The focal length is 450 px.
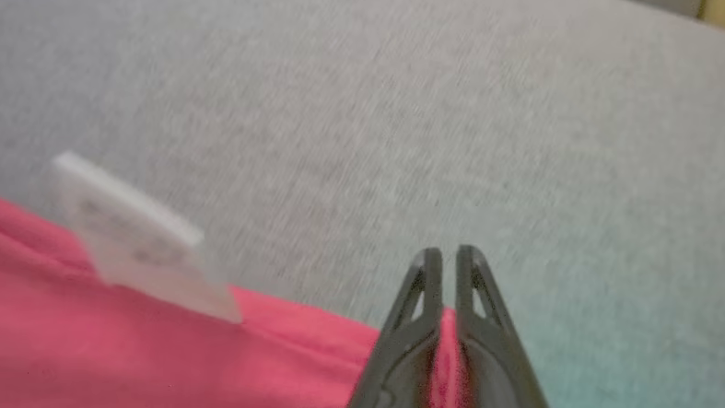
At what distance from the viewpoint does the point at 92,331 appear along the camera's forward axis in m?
0.130

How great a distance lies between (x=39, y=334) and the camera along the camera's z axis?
0.130 meters

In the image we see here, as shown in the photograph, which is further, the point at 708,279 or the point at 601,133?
the point at 601,133

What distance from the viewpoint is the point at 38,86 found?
0.626ft

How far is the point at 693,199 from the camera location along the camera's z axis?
0.151 m

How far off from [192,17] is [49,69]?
59 mm

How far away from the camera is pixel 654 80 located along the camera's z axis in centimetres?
19.3

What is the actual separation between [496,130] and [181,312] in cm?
12.3

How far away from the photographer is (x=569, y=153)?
164 millimetres

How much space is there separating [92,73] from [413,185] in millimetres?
133

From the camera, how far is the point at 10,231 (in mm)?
149

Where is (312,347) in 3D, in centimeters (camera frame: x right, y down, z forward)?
(-1.3, 3.8, 12.3)

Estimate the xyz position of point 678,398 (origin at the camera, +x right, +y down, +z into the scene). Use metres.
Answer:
(0.090, 0.056, 0.114)

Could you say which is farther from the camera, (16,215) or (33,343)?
(16,215)

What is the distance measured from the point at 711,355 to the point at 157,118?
0.662ft

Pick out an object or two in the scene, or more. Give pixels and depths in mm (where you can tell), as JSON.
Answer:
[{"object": "red hem", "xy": [444, 404]}, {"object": "white tag", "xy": [137, 239], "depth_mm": 120}]

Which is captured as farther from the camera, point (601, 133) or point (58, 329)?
point (601, 133)

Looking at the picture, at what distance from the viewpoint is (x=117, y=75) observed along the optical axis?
0.193m
